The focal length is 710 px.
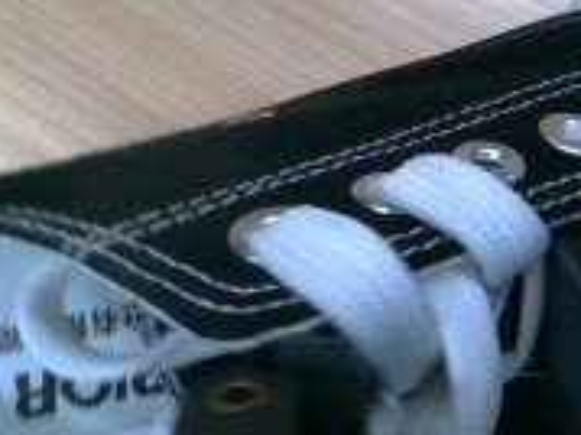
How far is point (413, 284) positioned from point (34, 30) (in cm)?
12.0

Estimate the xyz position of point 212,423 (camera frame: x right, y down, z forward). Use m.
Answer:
(-0.007, 0.020, 0.069)

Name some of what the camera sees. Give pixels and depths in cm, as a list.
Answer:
- shoe (520, 193): 8.6 cm

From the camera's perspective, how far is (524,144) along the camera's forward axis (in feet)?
0.294

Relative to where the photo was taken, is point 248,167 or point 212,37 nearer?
point 248,167

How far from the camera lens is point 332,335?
78mm

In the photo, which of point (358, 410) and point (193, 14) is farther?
point (193, 14)

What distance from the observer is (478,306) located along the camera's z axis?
8.2 centimetres

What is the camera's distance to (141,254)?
84 millimetres

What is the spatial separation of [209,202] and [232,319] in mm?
15

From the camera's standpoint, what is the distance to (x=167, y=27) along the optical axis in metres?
0.162

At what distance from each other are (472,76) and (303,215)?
3.7 centimetres

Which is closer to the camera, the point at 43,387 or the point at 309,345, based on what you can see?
the point at 309,345

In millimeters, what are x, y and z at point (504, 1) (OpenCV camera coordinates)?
(48, -49, 154)

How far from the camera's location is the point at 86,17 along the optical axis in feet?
0.536

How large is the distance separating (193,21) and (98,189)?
81mm

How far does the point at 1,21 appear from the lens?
6.50 inches

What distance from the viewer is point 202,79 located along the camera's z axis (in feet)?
0.527
